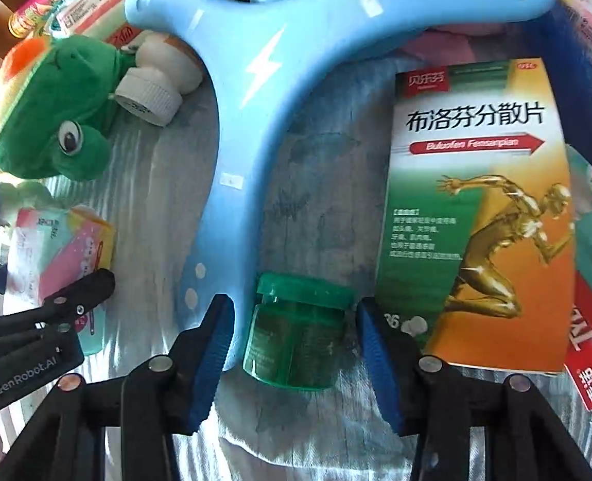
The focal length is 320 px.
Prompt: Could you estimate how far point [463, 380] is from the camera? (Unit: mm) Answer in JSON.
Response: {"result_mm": 71}

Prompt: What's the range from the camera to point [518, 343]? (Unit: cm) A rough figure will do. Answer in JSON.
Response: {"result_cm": 9}

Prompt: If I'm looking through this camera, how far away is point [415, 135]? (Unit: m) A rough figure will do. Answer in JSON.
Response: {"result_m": 0.13}

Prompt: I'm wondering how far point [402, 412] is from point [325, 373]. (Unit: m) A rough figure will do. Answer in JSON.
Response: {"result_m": 0.05}

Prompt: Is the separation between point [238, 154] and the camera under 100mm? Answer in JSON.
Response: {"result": false}

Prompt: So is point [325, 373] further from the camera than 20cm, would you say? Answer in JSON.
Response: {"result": false}

